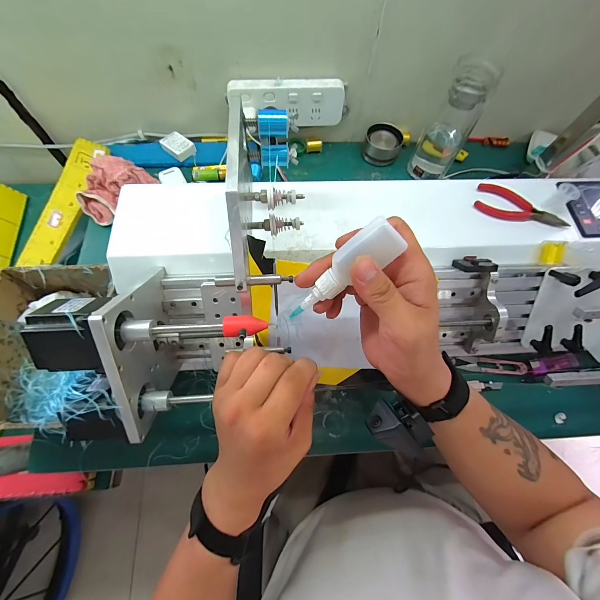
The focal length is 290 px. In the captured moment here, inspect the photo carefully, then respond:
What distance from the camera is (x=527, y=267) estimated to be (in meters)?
0.383

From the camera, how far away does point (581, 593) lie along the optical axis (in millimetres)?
233

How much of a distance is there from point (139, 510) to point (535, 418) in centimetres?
122.2

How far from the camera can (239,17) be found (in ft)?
1.460

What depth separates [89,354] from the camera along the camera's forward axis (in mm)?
234

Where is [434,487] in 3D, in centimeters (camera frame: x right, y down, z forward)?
(23.1, 32.2, 49.0)

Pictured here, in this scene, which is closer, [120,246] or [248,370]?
[248,370]

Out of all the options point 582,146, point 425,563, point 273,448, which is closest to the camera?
point 273,448

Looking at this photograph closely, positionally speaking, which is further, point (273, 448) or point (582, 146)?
point (582, 146)

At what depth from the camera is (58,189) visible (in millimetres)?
552

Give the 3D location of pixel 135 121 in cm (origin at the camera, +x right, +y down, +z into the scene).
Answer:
(-33.0, -35.8, 57.2)

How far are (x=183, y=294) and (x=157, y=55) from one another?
1.382ft

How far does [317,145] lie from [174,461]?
2.006ft

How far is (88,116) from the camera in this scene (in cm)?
56.3

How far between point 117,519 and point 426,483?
105.1 centimetres

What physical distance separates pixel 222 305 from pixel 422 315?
8.57 inches

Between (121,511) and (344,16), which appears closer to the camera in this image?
(344,16)

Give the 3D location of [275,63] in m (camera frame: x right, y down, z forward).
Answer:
(-0.041, -0.407, 0.492)

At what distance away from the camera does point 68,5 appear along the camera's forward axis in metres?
0.422

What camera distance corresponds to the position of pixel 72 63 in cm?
49.0

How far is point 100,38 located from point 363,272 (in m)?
0.594

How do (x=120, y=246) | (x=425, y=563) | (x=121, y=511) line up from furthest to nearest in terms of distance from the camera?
(x=121, y=511) → (x=120, y=246) → (x=425, y=563)

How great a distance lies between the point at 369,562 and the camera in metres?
0.288
